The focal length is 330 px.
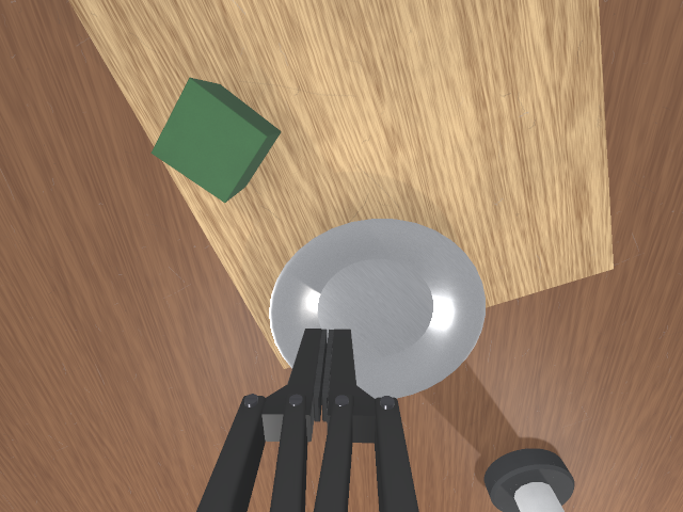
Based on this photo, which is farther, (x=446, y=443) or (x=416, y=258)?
(x=446, y=443)

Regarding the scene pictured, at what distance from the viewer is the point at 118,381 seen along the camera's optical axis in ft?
1.055

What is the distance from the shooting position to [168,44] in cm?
20.8

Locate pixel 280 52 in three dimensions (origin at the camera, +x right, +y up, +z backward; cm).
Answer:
(-3.9, 13.0, -21.0)

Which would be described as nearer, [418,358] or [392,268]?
[392,268]

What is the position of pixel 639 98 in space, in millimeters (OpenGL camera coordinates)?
(200, 105, -220)

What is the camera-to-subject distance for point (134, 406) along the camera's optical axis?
335 millimetres

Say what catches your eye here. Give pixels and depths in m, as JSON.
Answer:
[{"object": "block", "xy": [215, 139], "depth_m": 0.185}, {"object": "plate", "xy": [383, 302], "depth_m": 0.279}]

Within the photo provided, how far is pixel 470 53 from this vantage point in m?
0.210

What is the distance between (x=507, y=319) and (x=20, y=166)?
1.321 ft

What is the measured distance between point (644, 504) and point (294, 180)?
559 mm

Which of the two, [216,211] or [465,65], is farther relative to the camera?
[216,211]

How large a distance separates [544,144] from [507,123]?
3.2 centimetres

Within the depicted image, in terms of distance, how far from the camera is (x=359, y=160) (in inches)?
9.30

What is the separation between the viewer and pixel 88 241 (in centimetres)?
26.3

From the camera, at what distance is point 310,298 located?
0.274 m

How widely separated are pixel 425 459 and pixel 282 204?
1.056ft

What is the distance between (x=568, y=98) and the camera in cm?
22.0
